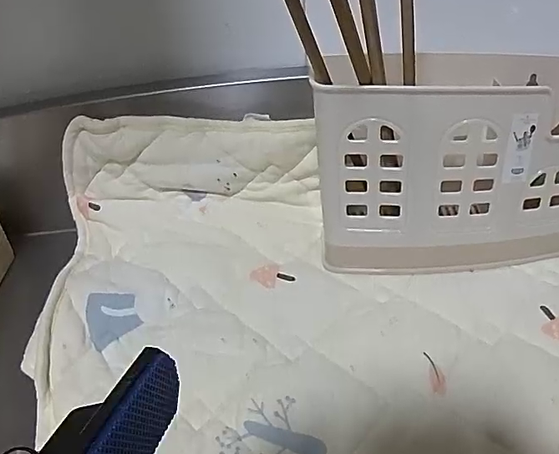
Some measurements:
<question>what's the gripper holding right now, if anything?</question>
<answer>nothing</answer>
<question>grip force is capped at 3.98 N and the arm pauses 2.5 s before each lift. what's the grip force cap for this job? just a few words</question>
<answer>3.98 N</answer>
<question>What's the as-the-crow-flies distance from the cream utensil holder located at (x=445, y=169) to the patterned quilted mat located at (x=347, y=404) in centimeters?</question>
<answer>approximately 16 centimeters</answer>
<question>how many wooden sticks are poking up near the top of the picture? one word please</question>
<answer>four</answer>
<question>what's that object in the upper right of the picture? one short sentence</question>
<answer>it's a cream plastic utensil holder with small window-like cutouts.</answer>
